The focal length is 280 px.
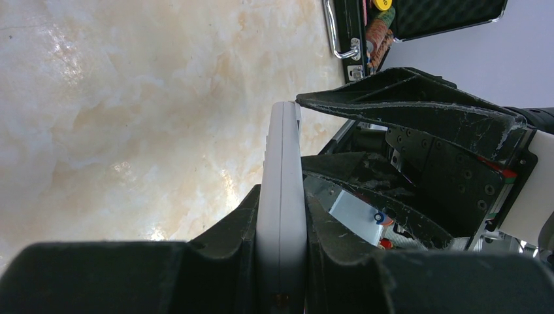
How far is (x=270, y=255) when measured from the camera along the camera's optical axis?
0.09m

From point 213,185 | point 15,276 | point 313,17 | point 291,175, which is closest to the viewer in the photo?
point 15,276

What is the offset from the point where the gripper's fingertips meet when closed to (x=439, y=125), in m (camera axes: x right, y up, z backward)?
(0.084, 0.036, 0.000)

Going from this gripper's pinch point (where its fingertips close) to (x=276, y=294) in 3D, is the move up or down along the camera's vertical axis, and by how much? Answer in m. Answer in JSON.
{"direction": "down", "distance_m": 0.022}

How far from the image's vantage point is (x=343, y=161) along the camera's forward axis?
0.22m

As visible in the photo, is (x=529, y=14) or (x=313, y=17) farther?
(x=529, y=14)

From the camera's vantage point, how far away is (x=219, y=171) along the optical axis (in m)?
0.26

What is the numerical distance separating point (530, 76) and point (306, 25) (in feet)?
1.92

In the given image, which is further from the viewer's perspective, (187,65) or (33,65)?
(187,65)

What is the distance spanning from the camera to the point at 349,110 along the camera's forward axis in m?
0.17

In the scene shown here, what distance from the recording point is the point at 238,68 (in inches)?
10.08

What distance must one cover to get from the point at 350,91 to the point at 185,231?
169 mm

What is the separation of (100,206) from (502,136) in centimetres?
21.7

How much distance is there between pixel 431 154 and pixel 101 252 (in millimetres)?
191

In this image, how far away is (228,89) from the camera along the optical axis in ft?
0.82

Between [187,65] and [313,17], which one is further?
[313,17]

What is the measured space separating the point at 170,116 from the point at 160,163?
34mm

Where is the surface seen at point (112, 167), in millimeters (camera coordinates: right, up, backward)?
(-104, -6, -172)

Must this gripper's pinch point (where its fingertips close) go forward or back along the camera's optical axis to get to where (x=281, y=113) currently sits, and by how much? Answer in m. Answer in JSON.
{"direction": "forward", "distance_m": 0.020}

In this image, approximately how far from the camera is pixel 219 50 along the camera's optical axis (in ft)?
0.77

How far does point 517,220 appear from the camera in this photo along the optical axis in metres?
0.14

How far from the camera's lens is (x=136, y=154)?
18.4 centimetres

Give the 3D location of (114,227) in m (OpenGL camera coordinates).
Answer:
(-0.107, -0.045, -0.178)

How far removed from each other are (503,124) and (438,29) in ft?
1.92

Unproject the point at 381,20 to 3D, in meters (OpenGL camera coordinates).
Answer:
(0.180, 0.245, -0.504)

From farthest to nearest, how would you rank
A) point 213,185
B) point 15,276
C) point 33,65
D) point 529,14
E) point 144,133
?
1. point 529,14
2. point 213,185
3. point 144,133
4. point 33,65
5. point 15,276

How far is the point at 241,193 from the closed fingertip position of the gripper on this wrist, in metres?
0.15
